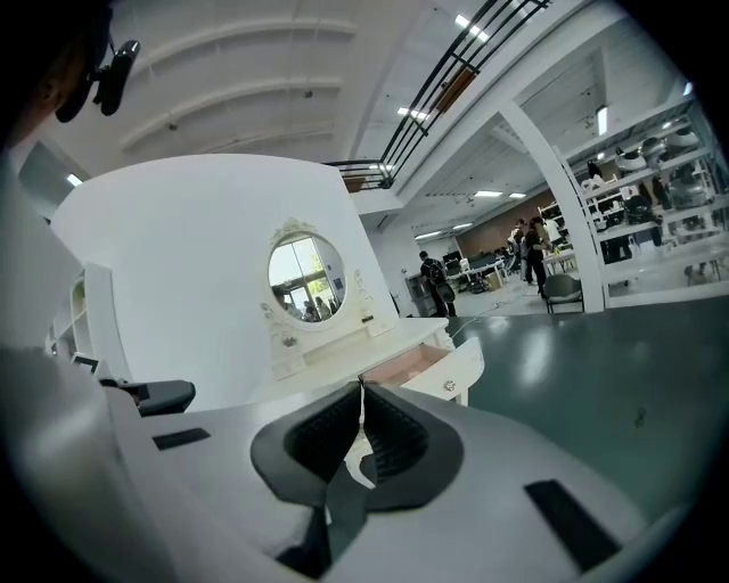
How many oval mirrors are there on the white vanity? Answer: Just one
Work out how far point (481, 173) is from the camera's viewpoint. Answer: 9.0 feet.
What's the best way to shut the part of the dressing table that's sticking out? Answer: Push its front gently inward
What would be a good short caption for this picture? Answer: Gripper at a white vanity in a busy workspace
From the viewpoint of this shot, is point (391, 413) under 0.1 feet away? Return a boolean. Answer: False
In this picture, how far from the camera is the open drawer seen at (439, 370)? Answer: 1.5 feet.
